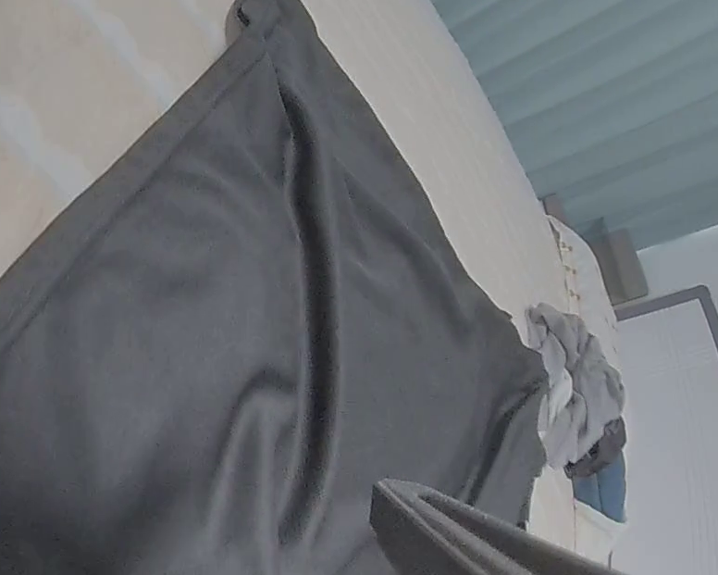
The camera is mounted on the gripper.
**Question:** quick q: the spot at x=355, y=257 under 0.42m from the cam? Return a boolean.
**Answer:** True

**Question:** quick q: the spot at x=357, y=68 under 0.6m from the cam? Return a boolean.
**Answer:** True

**Question:** quick q: the spot at x=312, y=523 under 0.09m from the cam? Return a boolean.
**Answer:** False

**Question:** quick q: the spot at x=34, y=69 under 0.07m from the cam? Return a boolean.
**Answer:** False

**Question:** quick q: the spot at x=241, y=18 under 0.19m from the cam? Return a boolean.
**Answer:** False

**Question:** quick q: the spot at x=201, y=440 under 0.34m from the cam? Return a boolean.
**Answer:** True

